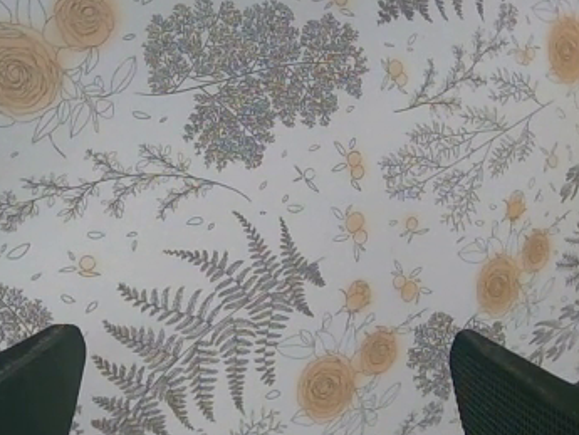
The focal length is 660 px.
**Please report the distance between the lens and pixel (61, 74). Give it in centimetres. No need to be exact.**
Approximately 30 cm

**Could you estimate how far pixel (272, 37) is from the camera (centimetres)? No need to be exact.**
Approximately 36 cm

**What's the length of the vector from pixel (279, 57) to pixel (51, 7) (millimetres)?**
Approximately 119 mm

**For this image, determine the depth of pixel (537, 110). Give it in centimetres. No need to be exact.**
Approximately 46 cm

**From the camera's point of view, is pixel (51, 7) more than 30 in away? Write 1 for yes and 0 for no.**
0

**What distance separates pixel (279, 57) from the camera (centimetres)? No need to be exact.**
Approximately 36 cm

